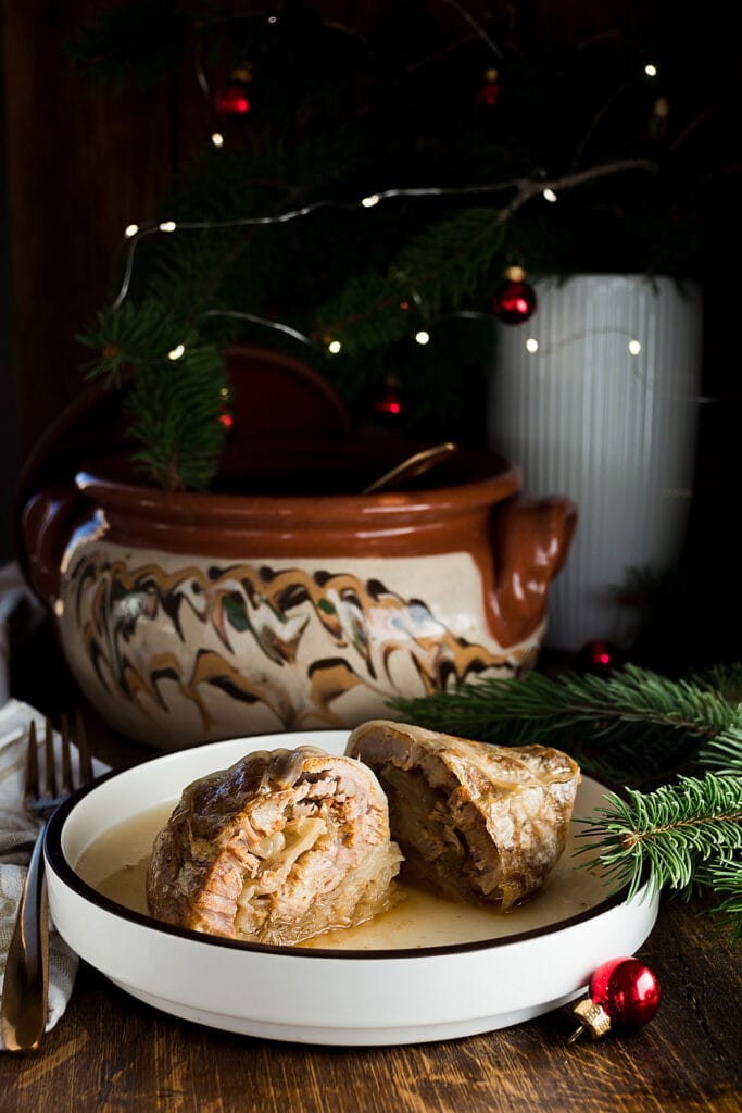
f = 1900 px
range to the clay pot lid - 1029 millimeters
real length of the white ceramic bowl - 197 millimeters
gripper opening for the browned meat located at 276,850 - 87 millimeters
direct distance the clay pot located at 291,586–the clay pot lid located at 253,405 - 204 millimeters
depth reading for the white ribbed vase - 1022 millimeters
